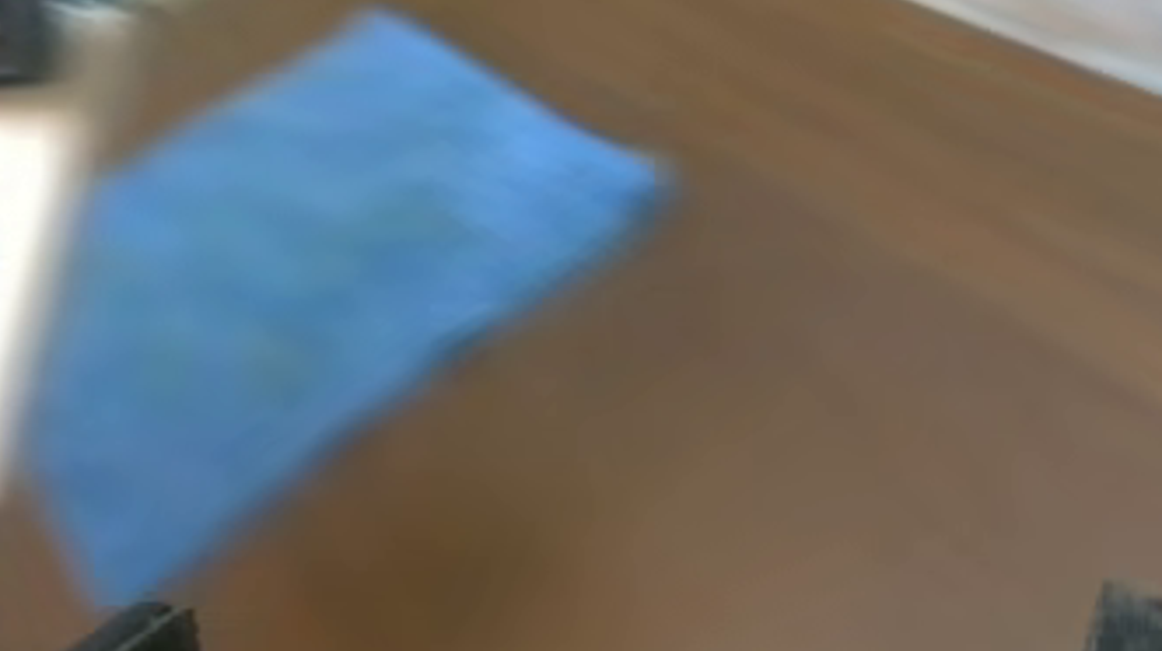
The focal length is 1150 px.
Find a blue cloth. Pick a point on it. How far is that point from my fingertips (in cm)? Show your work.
Where the fingertips would meet: pixel (651, 615), depth ~ 9.9 cm
Blue cloth: pixel (369, 208), depth ~ 60.8 cm
Ahead = object depth - fingertip depth = 60.8 - 9.9 = 50.9 cm
Right of the fingertips ~ -14.7 cm
Down from the fingertips ~ -5.9 cm
Distance = sqrt(ahead**2 + right**2 + down**2) = sqrt(50.9**2 + (-14.7)**2 + (-5.9)**2) = 53.3 cm
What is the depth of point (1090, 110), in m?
0.535
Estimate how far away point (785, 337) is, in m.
0.482
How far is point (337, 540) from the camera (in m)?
0.462
